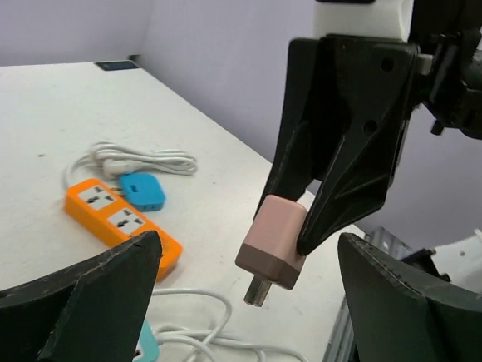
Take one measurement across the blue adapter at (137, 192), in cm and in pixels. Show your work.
Physical size ≈ 6.1 cm
Opposite edges: (120, 192), (164, 192)
Size in the image = 164 − 120 = 44 px
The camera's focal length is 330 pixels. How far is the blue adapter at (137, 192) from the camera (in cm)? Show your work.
Distance = focal length × physical size ÷ size in the image = 330 × 6.1 ÷ 44 = 45.7 cm
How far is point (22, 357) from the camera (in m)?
0.066
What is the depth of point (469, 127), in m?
0.257
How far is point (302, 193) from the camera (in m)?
0.227
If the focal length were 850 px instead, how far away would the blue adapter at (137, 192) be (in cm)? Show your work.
Distance = focal length × physical size ÷ size in the image = 850 × 6.1 ÷ 44 = 117.8 cm
